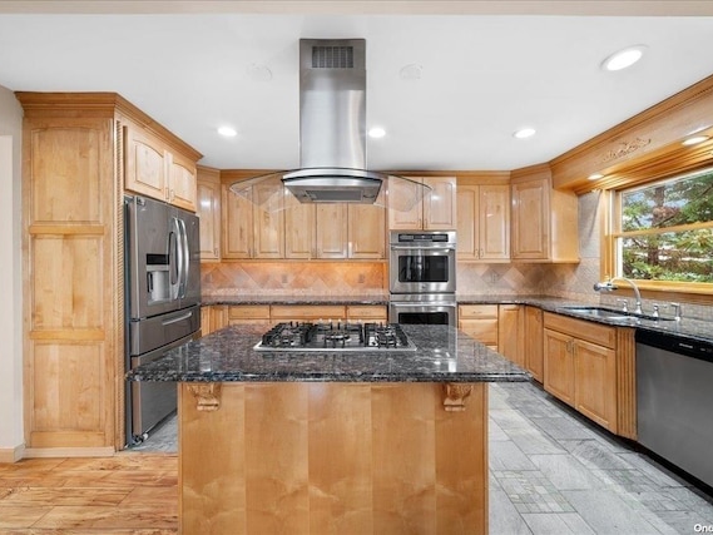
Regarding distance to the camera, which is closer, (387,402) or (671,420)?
(387,402)

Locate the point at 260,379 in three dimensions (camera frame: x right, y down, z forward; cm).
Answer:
(-35, 41, 140)

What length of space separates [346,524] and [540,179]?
12.9 feet

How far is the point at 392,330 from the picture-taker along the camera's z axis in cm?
217

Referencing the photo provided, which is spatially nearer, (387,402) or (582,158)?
(387,402)

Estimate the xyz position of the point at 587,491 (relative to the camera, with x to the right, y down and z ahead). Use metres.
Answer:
(1.34, 1.30, 2.18)

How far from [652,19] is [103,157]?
3237mm

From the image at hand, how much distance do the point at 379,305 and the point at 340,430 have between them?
2.58m

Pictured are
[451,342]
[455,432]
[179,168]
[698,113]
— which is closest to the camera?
[455,432]

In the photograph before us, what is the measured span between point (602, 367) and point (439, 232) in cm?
205

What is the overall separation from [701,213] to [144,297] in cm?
416

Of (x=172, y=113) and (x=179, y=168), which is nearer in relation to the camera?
(x=172, y=113)

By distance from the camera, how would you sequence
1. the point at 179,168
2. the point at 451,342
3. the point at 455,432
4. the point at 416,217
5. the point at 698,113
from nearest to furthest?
the point at 455,432 → the point at 451,342 → the point at 698,113 → the point at 179,168 → the point at 416,217

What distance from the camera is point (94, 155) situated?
2636mm

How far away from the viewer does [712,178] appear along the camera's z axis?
2702 mm

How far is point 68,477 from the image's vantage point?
2.39 m

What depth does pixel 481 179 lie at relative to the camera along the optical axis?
452 centimetres

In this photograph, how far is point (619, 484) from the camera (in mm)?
2246

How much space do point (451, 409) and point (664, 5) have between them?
1706 millimetres

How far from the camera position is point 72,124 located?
2.63 meters

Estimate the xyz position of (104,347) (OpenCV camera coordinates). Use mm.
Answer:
(-1716, 548, 2634)

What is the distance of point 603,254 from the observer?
12.4ft

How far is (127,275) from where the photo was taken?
2713 mm
